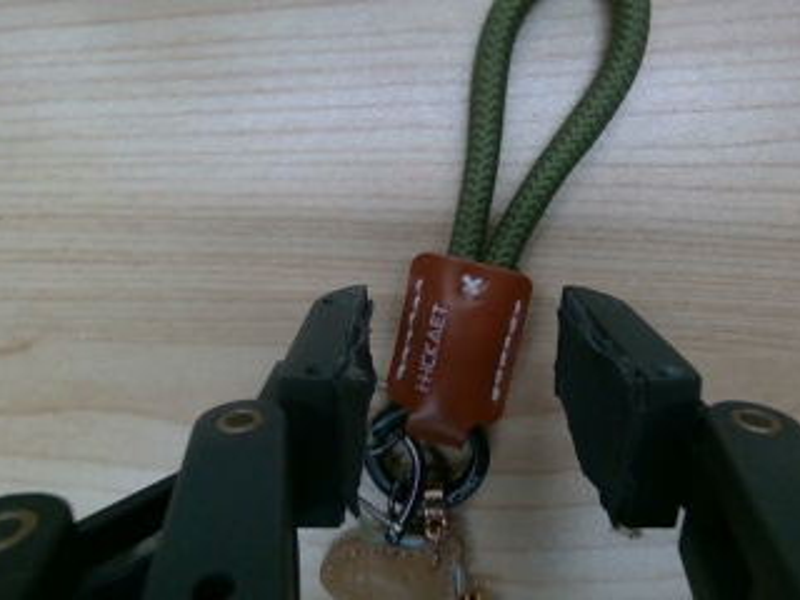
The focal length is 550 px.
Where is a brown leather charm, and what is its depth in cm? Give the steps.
Location: (468, 296)
Edges: (437, 441), (474, 262)
Size in the image = √((474 - 437)² + (441 - 262)²) = 183 px
Physical size ≈ 3.8 cm
Depth = focal length · physical size / size in the image = 550 · 3.8 / 183 = 11.4 cm
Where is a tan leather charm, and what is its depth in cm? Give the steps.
Location: (373, 568)
Edges: (323, 563), (463, 563)
Size in the image = 463 - 323 = 140 px
Physical size ≈ 3.3 cm
Depth = focal length · physical size / size in the image = 550 · 3.3 / 140 = 13.0 cm
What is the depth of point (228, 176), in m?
0.12
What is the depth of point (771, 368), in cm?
11.7
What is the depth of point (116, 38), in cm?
11.4
